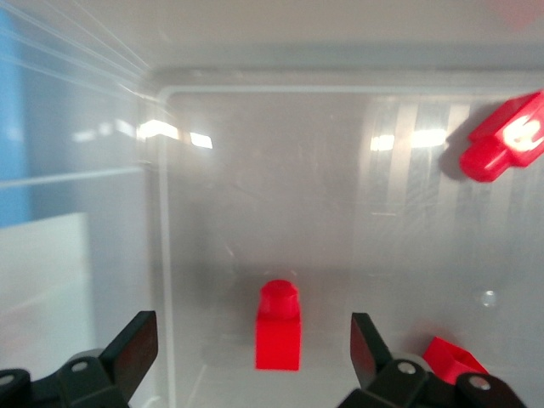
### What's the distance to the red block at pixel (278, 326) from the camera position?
8.7 inches

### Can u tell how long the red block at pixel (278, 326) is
2.5 inches

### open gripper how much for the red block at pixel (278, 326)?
1.2 inches

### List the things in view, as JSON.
["red block with rounded end", "red block with rounded end", "partly hidden red block", "black gripper fingers", "clear plastic bin"]

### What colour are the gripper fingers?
The gripper fingers are black.

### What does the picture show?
A black two-fingered gripper is over a clear plastic bin that holds a few small, glossy objects.

